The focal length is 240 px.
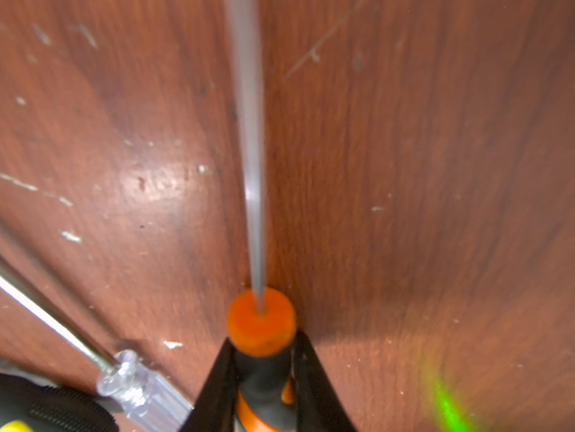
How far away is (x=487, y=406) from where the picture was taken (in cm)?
12.8

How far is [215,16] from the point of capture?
0.040m

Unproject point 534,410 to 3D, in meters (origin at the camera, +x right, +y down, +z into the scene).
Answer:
(0.119, 0.088, 0.130)

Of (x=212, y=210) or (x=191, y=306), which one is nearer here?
(x=212, y=210)

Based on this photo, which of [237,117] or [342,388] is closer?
[237,117]

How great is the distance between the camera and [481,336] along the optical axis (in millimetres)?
95

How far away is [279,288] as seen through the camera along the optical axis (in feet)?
0.254

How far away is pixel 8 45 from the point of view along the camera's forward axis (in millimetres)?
40

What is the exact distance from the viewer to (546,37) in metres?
0.046

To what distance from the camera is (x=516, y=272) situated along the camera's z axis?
3.05 inches

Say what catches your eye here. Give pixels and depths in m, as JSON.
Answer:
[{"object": "screwdriver", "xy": [260, 317], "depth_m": 0.071}]

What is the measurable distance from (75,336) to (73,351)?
0.070 feet

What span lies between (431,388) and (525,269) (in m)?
0.072

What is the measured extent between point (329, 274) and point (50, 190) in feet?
0.256

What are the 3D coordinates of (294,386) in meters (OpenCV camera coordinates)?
(0.002, 0.054, 0.084)

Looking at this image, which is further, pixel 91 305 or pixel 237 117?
pixel 91 305

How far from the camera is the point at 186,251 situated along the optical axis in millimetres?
68

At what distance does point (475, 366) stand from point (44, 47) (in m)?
0.163
